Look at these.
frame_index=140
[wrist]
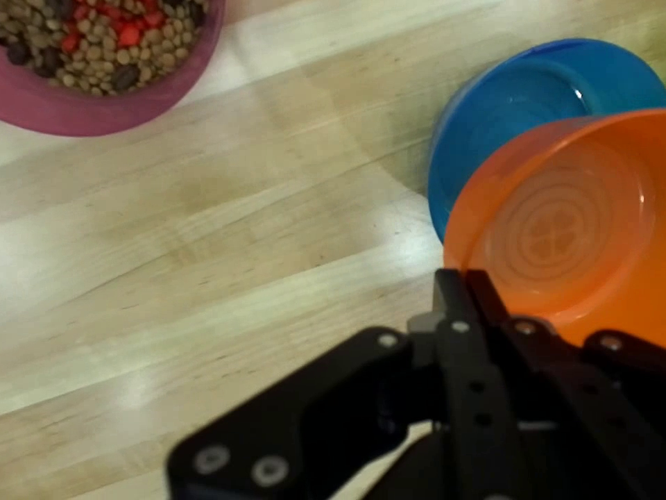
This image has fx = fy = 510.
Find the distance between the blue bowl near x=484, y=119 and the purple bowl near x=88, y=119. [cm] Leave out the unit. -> 17.5
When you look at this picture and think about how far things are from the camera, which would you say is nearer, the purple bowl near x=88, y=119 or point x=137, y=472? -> purple bowl near x=88, y=119
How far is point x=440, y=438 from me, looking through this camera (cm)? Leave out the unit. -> 8.9
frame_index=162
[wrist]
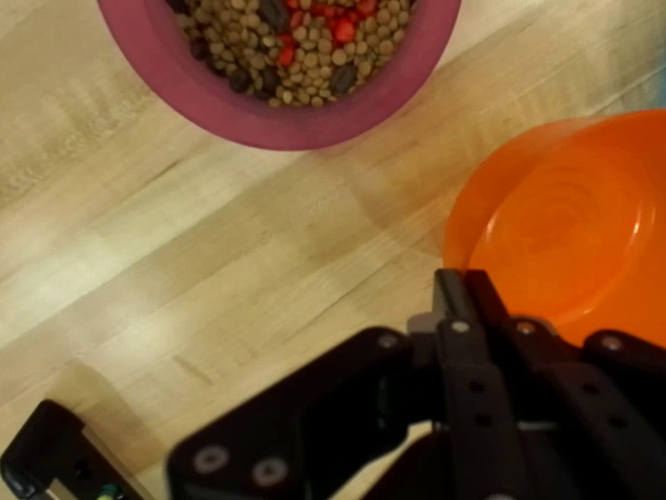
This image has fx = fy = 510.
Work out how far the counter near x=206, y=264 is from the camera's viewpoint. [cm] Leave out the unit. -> 25.8
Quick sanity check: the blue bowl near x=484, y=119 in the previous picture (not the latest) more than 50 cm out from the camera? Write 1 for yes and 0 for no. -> 0
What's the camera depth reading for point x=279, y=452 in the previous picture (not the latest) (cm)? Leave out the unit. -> 8.7
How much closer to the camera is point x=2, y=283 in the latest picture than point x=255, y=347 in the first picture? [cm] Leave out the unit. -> 5.2
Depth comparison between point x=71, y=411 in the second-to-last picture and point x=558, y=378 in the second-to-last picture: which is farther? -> point x=71, y=411 in the second-to-last picture
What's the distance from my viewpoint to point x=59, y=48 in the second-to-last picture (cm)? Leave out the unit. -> 22.4
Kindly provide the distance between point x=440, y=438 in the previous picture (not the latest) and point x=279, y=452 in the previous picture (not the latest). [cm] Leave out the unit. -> 2.8
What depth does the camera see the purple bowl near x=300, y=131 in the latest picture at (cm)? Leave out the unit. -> 19.3
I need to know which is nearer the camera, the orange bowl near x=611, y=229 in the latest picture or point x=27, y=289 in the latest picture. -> orange bowl near x=611, y=229 in the latest picture
